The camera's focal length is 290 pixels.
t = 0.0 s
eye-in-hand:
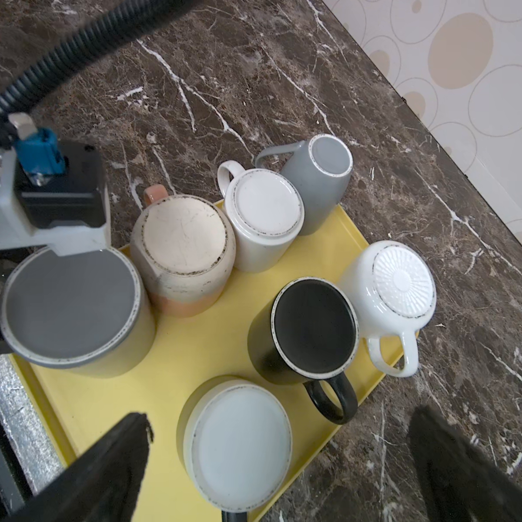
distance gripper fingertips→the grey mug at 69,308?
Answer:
15.4 cm
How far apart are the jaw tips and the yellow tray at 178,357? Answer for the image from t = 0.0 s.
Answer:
22.4 cm
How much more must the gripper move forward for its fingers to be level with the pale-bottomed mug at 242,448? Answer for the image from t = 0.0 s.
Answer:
5.6 cm
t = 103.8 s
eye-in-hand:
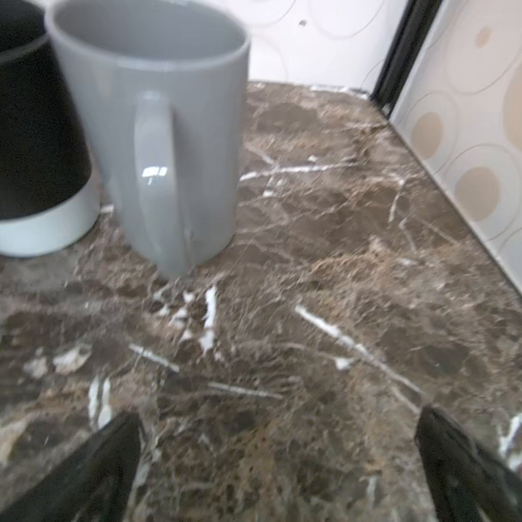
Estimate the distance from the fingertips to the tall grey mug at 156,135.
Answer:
10.0 cm
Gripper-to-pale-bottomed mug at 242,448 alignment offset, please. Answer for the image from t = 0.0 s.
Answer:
2.2 cm left and 10.1 cm down
